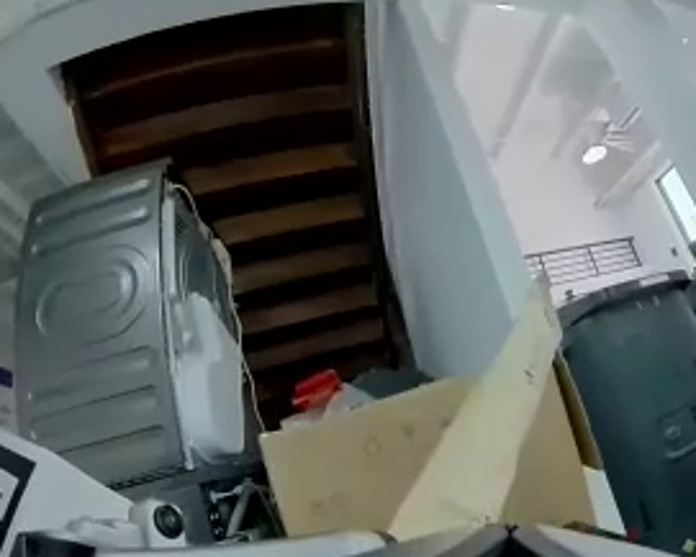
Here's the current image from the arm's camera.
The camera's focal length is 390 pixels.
The picture puts the point at <507, 16> at a depth of 419 cm.
The z-distance from the camera to the point at <345, 224> is 211 cm.
The camera depth at the point at <365, 155> is 191 cm.
Taking depth into account, the point at <345, 224> and the point at <365, 155> are 38 cm apart.
The distance between the lens and the point at <324, 509> is 54 cm.
Comparing the point at <466, 39> and the point at <461, 391>, the smaller distance from the camera belongs to the point at <461, 391>.
The distance from the camera to the point at <427, 458> is 55 cm.
